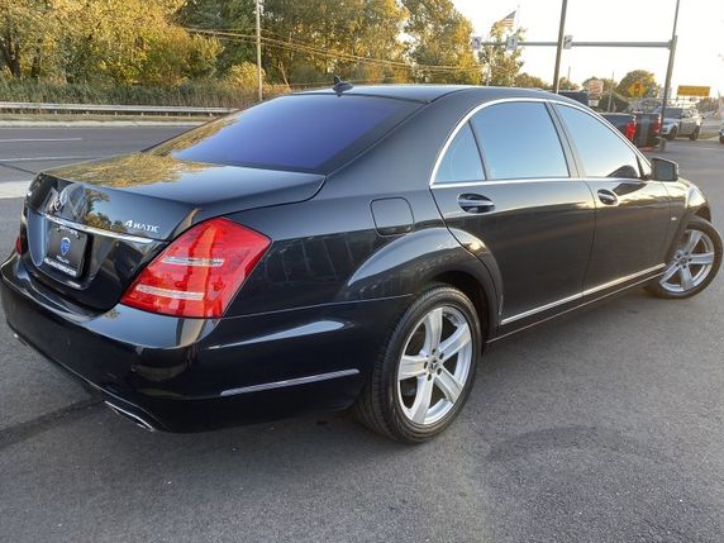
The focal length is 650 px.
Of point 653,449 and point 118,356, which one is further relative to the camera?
point 653,449

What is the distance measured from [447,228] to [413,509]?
46.3 inches

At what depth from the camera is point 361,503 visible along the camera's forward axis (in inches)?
98.9

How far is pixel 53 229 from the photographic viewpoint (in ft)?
8.70

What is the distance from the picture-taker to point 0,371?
344 centimetres

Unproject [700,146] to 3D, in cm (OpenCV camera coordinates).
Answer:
(1480, -547, 2811)

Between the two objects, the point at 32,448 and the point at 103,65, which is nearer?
the point at 32,448

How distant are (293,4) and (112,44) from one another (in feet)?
93.0

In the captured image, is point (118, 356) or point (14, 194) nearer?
point (118, 356)

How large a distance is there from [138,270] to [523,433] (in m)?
1.91

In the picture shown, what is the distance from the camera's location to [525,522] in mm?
2420

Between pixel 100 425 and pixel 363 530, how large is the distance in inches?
54.5

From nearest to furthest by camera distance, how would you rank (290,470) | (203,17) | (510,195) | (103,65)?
(290,470) < (510,195) < (103,65) < (203,17)

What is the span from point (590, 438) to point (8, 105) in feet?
85.9

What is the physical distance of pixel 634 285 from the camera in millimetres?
4381

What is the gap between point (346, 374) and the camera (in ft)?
8.30

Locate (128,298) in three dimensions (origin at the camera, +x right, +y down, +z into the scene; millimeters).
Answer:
(-816, 93, 2281)

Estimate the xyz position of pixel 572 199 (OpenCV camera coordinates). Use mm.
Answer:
(1169, -400, 3578)

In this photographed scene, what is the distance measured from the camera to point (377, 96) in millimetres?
3278

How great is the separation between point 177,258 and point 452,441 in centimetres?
156

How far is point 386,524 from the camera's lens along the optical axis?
2387 millimetres

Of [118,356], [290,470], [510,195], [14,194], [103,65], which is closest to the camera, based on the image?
[118,356]

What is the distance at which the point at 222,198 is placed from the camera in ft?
7.49
